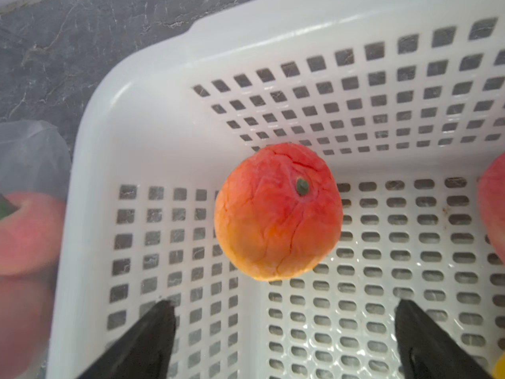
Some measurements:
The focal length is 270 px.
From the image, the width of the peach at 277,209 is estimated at 63 mm.
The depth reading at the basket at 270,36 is 90 mm.
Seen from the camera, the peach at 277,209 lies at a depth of 115 mm.
